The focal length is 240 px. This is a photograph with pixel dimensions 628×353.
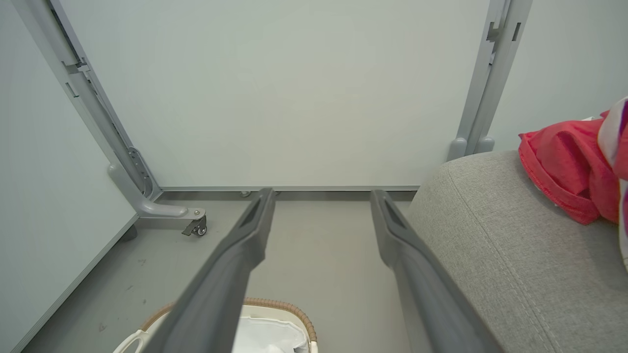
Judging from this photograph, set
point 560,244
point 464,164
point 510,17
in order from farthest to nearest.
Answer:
point 510,17
point 464,164
point 560,244

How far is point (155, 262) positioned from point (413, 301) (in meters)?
0.801

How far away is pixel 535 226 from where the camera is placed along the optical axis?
24.2 centimetres

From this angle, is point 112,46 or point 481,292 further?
point 112,46

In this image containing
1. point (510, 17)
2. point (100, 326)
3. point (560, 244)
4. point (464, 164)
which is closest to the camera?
point (560, 244)

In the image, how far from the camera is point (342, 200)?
0.815 metres

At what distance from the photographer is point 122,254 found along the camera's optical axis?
71.0 cm

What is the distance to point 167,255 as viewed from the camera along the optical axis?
690 millimetres

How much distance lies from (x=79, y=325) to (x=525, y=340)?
2.769 ft

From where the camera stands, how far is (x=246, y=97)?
2.029 ft

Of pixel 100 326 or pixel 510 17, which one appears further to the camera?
pixel 100 326

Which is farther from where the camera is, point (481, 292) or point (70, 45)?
point (70, 45)

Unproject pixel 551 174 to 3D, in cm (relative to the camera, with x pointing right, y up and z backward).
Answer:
(25.5, 0.3, -24.8)

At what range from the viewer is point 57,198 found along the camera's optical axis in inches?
19.96

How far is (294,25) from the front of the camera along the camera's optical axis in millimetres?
513

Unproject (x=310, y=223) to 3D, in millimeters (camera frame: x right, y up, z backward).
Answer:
(-8, -146, -744)

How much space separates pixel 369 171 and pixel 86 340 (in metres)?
0.809

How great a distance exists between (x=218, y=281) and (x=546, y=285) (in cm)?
27.5

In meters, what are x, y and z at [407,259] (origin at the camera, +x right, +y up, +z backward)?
(0.029, -0.025, -0.074)

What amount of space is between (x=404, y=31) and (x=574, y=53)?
1.228 ft

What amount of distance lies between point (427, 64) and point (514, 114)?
0.260m

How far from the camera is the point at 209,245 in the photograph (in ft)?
2.323

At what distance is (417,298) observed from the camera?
0.064 meters
